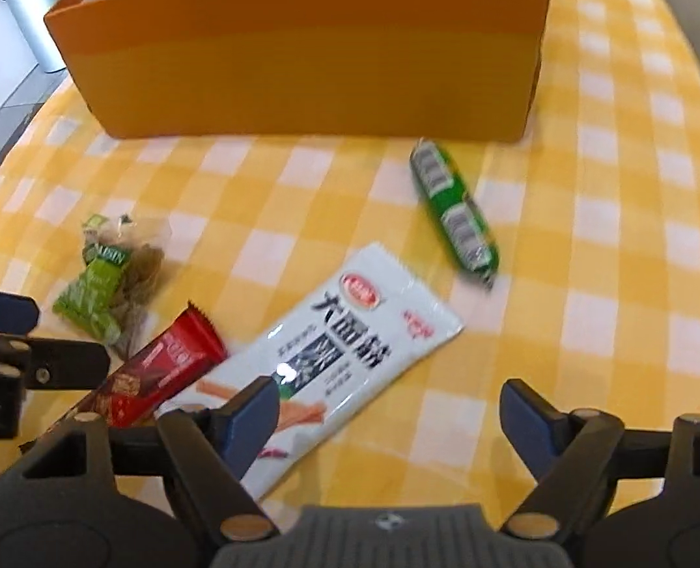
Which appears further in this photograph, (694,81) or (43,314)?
(694,81)

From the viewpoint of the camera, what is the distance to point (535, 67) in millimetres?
226

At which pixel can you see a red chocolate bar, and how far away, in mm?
(164, 365), 216 mm

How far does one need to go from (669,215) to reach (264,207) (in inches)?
9.30

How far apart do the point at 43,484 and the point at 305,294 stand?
0.18 metres

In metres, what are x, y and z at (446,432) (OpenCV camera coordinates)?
(0.040, 0.064, 0.199)

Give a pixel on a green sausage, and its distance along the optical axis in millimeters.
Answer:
(452,209), 232 millimeters

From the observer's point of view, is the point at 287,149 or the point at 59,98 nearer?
the point at 287,149

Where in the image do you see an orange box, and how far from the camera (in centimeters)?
[303, 47], 23.8 centimeters

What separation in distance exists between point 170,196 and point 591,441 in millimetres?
274

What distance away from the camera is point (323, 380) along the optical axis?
20.9 centimetres

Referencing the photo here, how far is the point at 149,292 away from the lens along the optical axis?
0.825ft

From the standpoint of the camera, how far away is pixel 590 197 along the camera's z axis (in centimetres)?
24.9

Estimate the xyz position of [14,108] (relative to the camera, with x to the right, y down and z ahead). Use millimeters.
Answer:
(-1035, -516, 1158)

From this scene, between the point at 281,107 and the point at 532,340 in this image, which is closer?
the point at 532,340

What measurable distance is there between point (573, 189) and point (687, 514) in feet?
0.77

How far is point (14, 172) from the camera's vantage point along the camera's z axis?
0.33m

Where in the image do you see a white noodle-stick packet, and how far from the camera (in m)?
[340,347], 0.216 m

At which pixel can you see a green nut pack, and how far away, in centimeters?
[104,287], 22.4 centimeters

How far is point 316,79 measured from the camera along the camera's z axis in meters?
0.26

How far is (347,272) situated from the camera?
0.23 m

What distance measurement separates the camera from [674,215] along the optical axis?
0.24 metres
